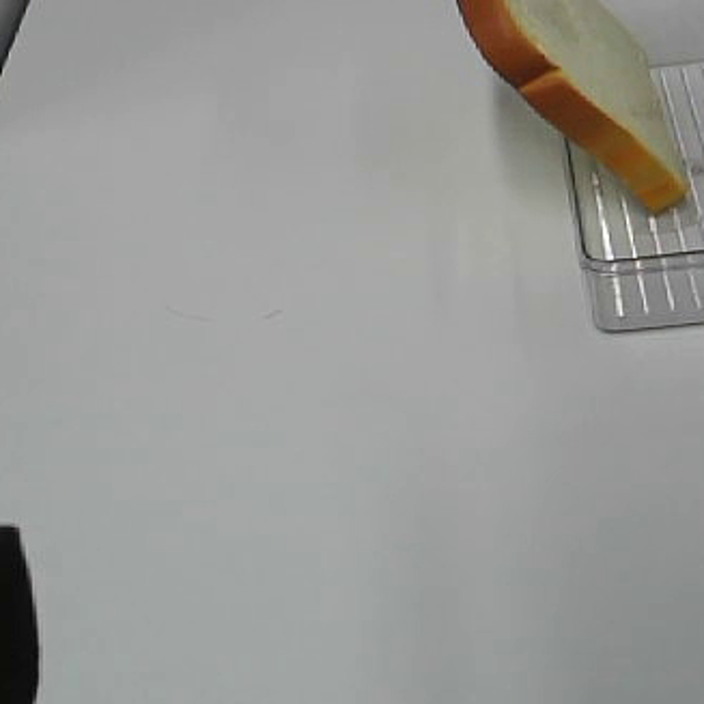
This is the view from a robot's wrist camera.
- Verify: TCP axis passes within 0.02 m of the bread slice @ column 541, row 29.
- Nope
- Compute the distance along the gripper's forward axis from the finger tips to the bread slice @ column 541, row 29. (in m)
- 0.344 m
